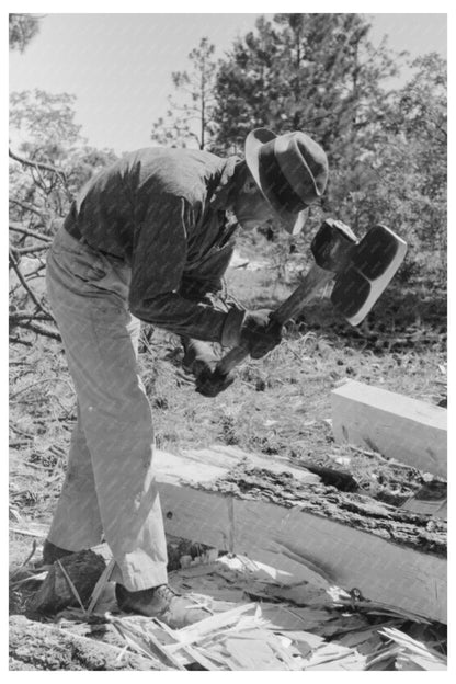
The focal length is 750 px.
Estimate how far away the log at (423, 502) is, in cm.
357.4
